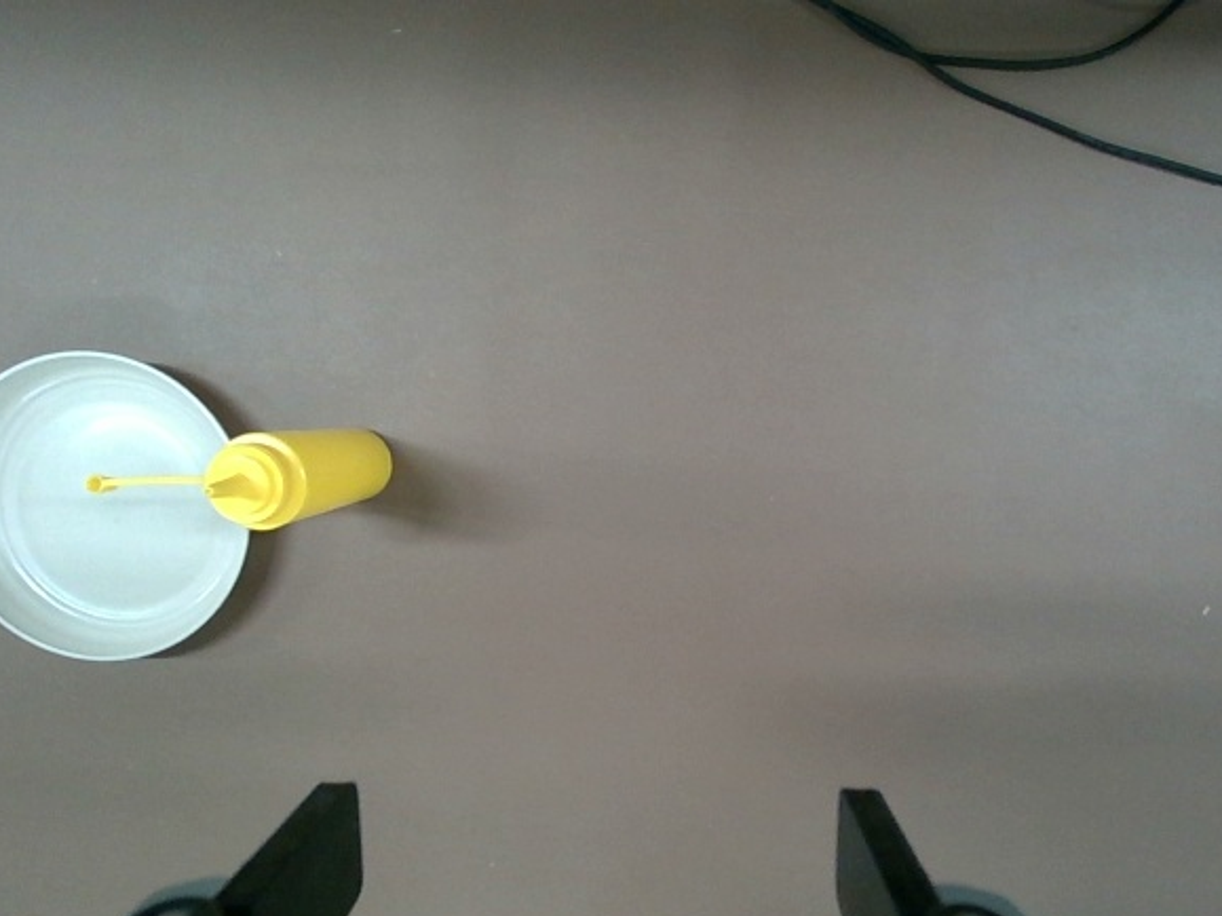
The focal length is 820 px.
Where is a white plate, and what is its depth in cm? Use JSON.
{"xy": [112, 575], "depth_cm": 53.9}
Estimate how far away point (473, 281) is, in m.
0.522
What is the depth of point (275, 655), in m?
0.549
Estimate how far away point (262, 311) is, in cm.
52.6
